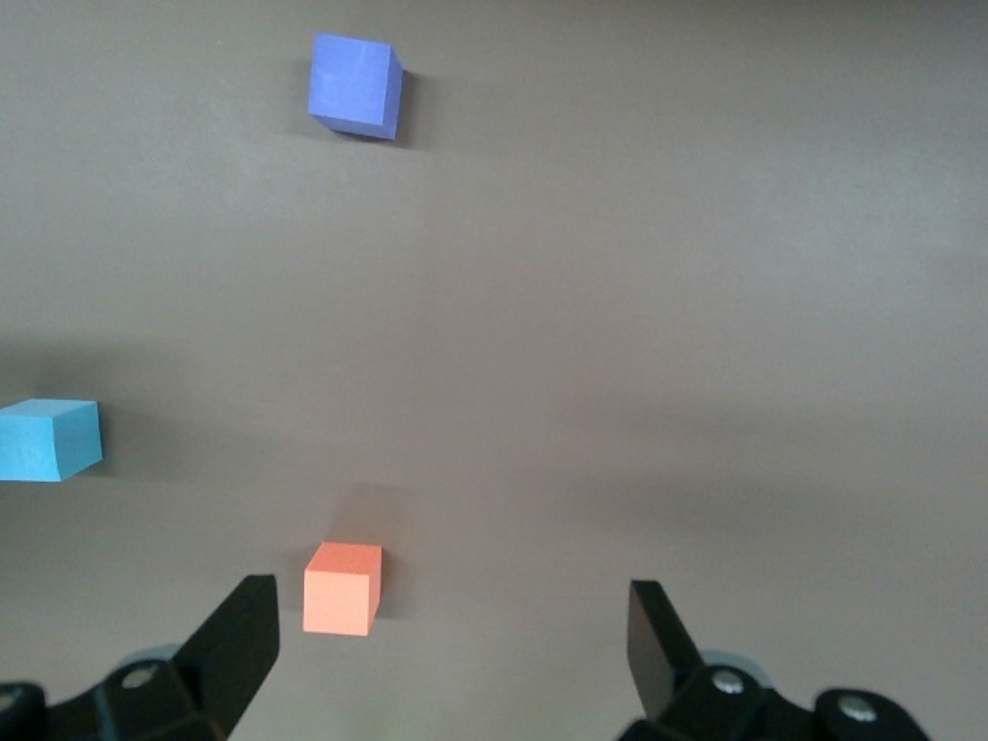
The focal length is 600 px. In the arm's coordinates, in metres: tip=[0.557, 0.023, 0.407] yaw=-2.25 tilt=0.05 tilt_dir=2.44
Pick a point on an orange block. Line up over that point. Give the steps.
Orange block: at (345, 570)
Where the gripper would land: (482, 363)
Offset right in the image: about -0.129 m
Offset up in the image: about -0.187 m
Image right, in the arm's axes = (cos(yaw), sin(yaw)) = (cos(-2.25), sin(-2.25)) = (-0.628, -0.778)
Image up, in the arm's axes = (-sin(yaw), cos(yaw)) = (0.778, -0.628)
Move = offset right * image right + offset up * image up = -0.129 * (-0.628, -0.778) + (-0.187) * (0.778, -0.628) = (-0.064, 0.218) m
Target = tip + move = (0.557, 0.023) + (-0.064, 0.218) = (0.493, 0.241) m
Distance to move = sqrt((-0.064)^2 + 0.218^2) = 0.227 m
Lined up before the move (within 0.02 m)? 0.227 >= 0.02, so no
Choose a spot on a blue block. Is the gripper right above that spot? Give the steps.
Blue block: at (355, 88)
Where the gripper would land: (482, 363)
Offset right in the image: about -0.095 m
Offset up in the image: about 0.229 m
Image right, in the arm's axes = (cos(yaw), sin(yaw)) = (cos(-2.25), sin(-2.25)) = (-0.628, -0.778)
Image up, in the arm's axes = (-sin(yaw), cos(yaw)) = (0.778, -0.628)
Move = offset right * image right + offset up * image up = -0.095 * (-0.628, -0.778) + 0.229 * (0.778, -0.628) = (0.238, -0.070) m
Target = tip + move = (0.557, 0.023) + (0.238, -0.070) = (0.795, -0.047) m
Distance to move = sqrt(0.238^2 + (-0.070)^2) = 0.248 m
Lined up (within 0.02 m)? 0.248 >= 0.02, so no
